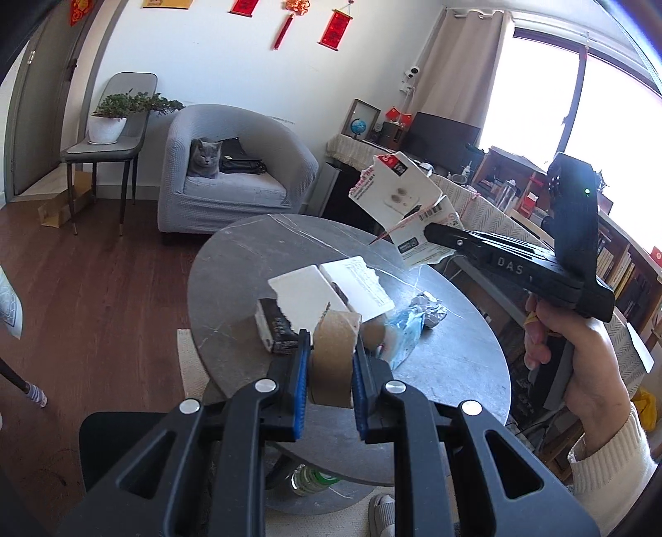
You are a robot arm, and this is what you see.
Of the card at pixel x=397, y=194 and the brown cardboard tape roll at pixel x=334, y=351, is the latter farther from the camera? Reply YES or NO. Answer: NO
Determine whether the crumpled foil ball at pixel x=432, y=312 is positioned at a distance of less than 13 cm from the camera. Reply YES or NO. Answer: NO
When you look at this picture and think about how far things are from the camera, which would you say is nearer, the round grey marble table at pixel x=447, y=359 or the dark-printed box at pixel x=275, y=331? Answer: dark-printed box
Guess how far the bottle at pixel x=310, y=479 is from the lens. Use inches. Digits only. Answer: 12.1
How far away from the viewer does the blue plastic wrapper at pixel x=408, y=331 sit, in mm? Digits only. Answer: 211
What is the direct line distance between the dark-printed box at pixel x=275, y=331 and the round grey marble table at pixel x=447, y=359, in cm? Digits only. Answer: 21.9
